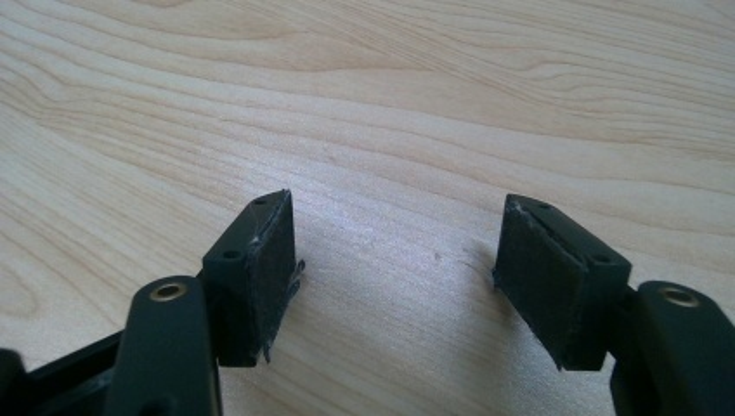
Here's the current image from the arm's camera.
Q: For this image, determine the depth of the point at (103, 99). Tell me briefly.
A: Seen from the camera, the point at (103, 99) lies at a depth of 139 millimeters.
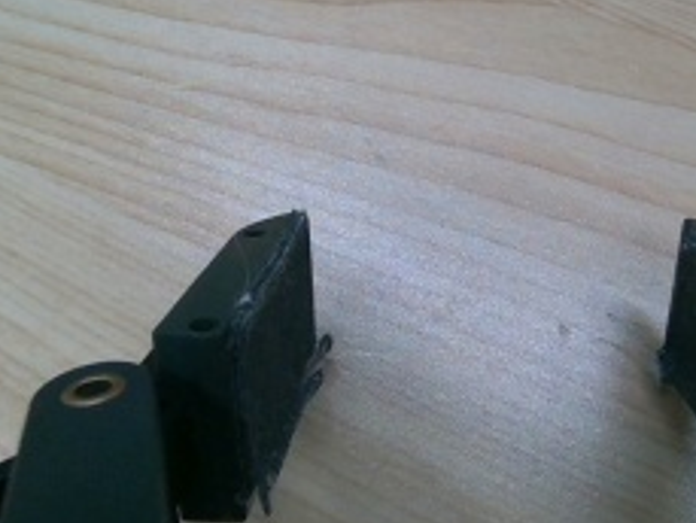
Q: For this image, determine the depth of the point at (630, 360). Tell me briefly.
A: Seen from the camera, the point at (630, 360) lies at a depth of 105 millimeters.
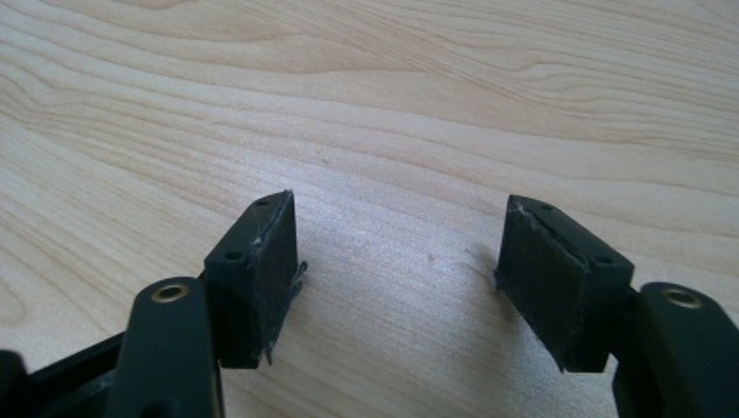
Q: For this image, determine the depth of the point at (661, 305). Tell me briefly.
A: Seen from the camera, the point at (661, 305) lies at a depth of 59 millimeters.
